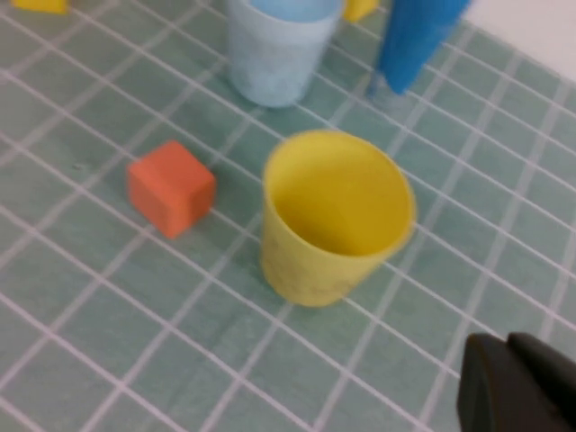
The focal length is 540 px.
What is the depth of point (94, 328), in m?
0.31
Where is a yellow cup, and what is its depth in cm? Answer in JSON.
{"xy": [334, 217], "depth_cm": 34.8}
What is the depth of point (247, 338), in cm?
32.2
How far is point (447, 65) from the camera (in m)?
0.50
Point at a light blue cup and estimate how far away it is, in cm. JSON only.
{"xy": [274, 54], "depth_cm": 37.0}
